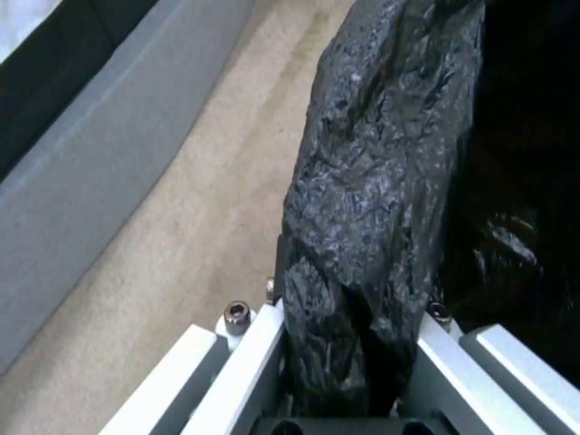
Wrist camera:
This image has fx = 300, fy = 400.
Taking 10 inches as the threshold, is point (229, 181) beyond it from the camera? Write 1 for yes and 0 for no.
1

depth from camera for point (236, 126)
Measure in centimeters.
64.8 centimeters

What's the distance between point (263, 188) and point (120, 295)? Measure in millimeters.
288 millimeters

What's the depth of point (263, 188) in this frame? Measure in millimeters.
576 millimeters

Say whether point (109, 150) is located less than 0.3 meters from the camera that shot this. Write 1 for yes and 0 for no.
0

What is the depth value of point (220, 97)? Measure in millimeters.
688 millimeters

